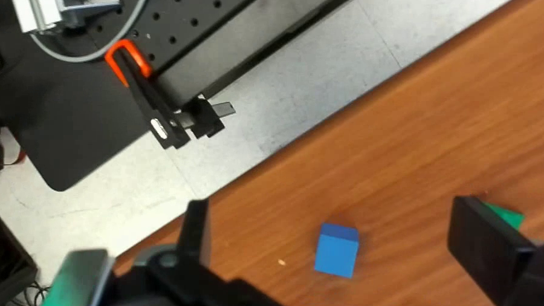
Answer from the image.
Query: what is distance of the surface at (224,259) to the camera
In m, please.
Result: 0.390m
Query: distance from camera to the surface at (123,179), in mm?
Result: 1294mm
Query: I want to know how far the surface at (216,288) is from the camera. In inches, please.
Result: 3.8in
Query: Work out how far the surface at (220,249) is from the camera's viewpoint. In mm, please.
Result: 389mm
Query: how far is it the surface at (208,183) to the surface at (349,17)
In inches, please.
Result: 23.0in
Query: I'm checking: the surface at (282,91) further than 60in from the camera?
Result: Nope
